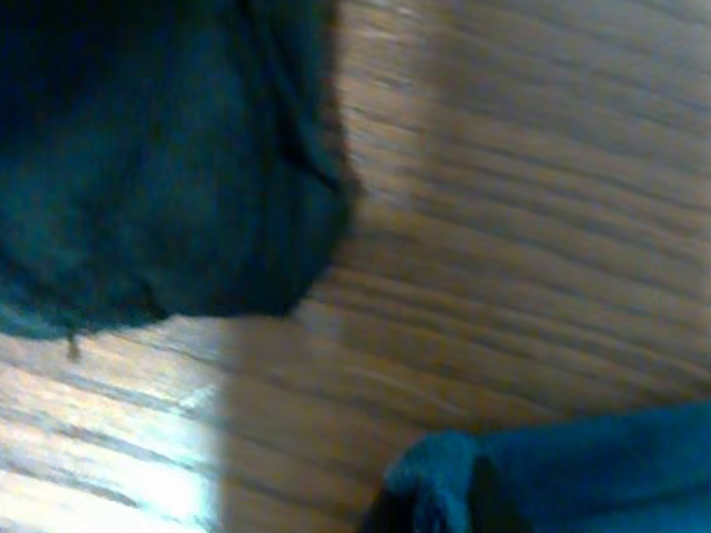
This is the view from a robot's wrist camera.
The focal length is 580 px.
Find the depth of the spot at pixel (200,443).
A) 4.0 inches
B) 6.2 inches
A
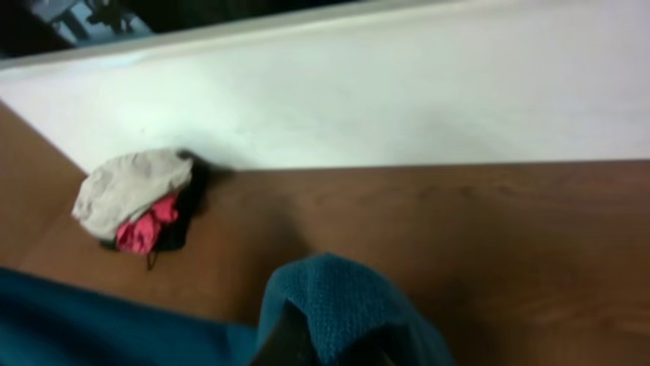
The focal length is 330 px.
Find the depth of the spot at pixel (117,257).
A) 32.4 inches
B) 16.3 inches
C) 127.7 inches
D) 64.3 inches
A
